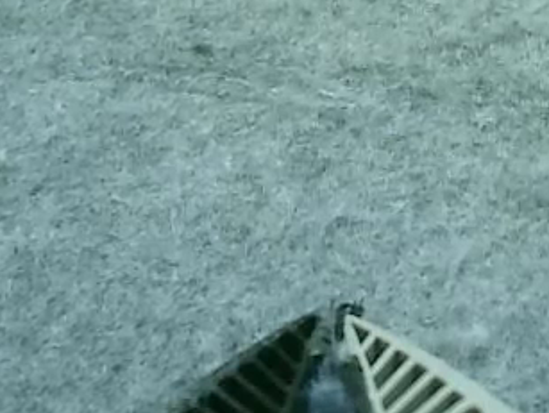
Checking: how far is the spot at pixel column 385, row 319 from my camera right now? (in meters) Just the number. -> 0.179
Checking: how far is the spot at pixel column 401, row 140 from my camera right now? (in meters) Just the number. -> 0.197
Checking: how far is the spot at pixel column 455, row 306 from my camera right now? (in meters) Just the number. -> 0.175
Checking: how far is the spot at pixel column 68, row 47 from my camera right now? (in meters) Just the number. -> 0.245
Checking: how far is the spot at pixel column 453, row 278 from my camera right now? (in meters) Just the number. -> 0.178
